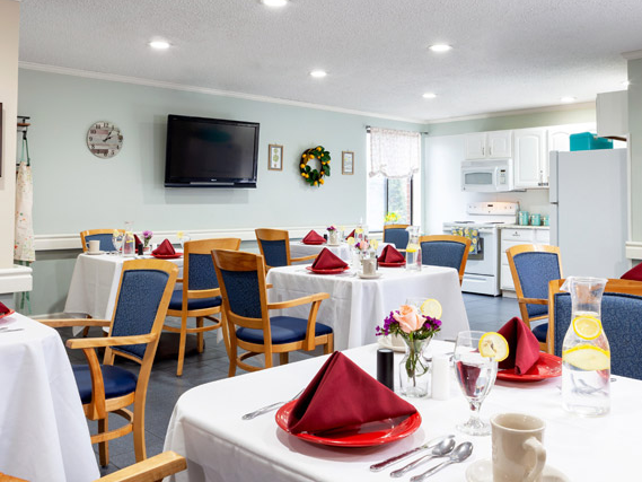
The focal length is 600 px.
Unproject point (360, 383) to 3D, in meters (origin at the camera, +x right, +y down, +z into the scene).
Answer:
(0.07, 0.26, 1.10)

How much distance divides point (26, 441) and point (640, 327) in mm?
1902

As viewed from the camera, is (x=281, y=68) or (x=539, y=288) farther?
(x=281, y=68)

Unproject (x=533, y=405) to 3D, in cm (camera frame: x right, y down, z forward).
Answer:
(44, 34, 122)

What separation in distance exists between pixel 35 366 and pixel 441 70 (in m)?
4.73

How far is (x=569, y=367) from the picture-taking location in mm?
1194

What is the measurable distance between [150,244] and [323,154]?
3090 millimetres

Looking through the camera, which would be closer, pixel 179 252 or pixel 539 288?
pixel 539 288

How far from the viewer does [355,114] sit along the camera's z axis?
827 cm

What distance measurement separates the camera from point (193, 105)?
22.1 feet

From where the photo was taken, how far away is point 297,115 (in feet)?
25.1

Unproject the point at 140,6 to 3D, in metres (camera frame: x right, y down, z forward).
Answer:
(-1.16, -1.52, 4.00)

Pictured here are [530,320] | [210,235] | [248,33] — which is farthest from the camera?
[210,235]

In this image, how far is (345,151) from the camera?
8.19m

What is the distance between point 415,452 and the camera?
39.2 inches

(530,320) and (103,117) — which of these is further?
(103,117)

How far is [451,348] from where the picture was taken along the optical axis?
5.57ft

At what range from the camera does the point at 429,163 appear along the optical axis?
9.07 m

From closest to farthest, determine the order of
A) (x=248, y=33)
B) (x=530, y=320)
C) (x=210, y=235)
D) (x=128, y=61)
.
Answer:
1. (x=530, y=320)
2. (x=248, y=33)
3. (x=128, y=61)
4. (x=210, y=235)

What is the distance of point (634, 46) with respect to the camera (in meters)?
4.83

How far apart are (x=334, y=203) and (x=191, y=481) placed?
278 inches

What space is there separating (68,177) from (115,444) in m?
3.62

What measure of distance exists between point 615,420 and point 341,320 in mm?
2246
